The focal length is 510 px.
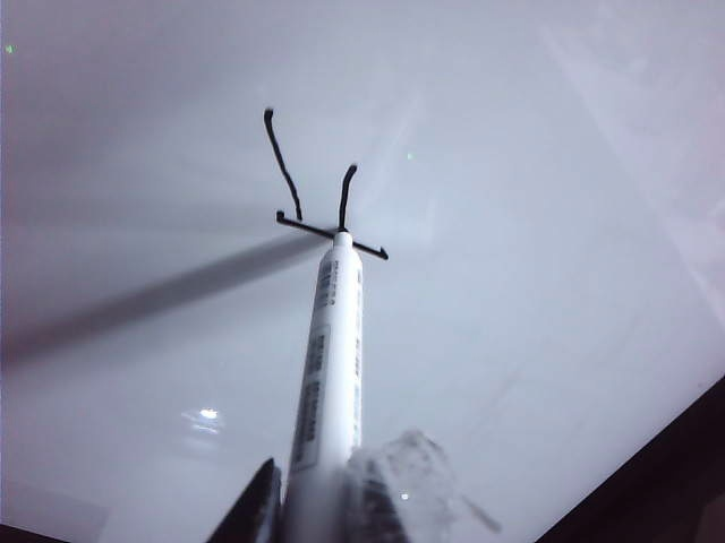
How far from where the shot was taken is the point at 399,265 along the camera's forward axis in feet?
0.679

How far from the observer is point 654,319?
209 mm

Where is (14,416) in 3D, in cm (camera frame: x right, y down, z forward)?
(-22.3, 9.3, 32.5)

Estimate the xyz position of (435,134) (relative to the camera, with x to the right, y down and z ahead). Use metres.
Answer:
(0.022, -0.045, 0.170)

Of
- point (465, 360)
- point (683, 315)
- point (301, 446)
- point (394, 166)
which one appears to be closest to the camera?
point (301, 446)

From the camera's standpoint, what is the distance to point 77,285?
9.38 inches

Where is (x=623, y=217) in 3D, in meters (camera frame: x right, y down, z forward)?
(0.089, -0.018, 0.181)

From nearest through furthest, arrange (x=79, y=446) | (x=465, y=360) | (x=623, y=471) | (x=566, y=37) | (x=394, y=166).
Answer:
1. (x=566, y=37)
2. (x=394, y=166)
3. (x=465, y=360)
4. (x=623, y=471)
5. (x=79, y=446)

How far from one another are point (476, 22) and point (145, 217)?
0.471 ft

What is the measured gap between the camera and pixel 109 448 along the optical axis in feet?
1.091

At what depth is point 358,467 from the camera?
91mm

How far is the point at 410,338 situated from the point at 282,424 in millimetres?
105

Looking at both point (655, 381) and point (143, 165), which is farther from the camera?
point (655, 381)

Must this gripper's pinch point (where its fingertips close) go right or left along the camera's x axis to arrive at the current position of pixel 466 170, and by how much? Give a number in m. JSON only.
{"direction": "right", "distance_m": 0.042}

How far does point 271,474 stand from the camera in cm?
9.1

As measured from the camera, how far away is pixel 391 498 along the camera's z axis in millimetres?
86

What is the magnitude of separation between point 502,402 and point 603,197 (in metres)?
0.119

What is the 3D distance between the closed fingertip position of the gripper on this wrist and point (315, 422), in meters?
0.012

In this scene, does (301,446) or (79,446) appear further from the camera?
(79,446)

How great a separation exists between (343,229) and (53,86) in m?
0.110

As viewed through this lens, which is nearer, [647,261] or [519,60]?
[519,60]

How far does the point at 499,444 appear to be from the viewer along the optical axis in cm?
27.6

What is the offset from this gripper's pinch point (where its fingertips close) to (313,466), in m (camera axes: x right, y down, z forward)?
(-0.002, 0.000, 0.002)

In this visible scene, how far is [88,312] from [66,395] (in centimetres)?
8.2

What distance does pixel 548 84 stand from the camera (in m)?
0.156

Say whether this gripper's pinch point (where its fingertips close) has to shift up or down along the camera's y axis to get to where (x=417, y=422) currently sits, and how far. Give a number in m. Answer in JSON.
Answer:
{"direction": "down", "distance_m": 0.044}

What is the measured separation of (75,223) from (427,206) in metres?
0.145
